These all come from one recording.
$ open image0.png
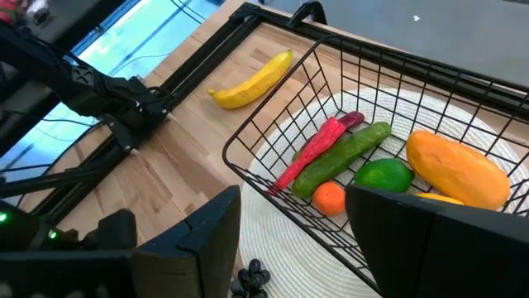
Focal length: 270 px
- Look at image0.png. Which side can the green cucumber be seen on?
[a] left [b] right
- b
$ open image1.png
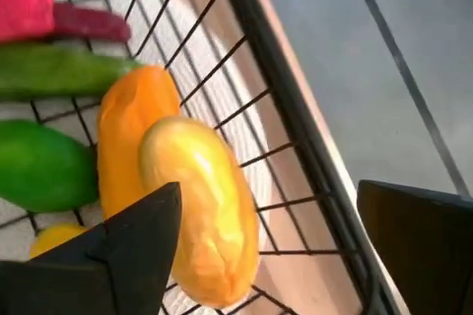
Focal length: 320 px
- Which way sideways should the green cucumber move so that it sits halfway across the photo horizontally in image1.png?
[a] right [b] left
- a
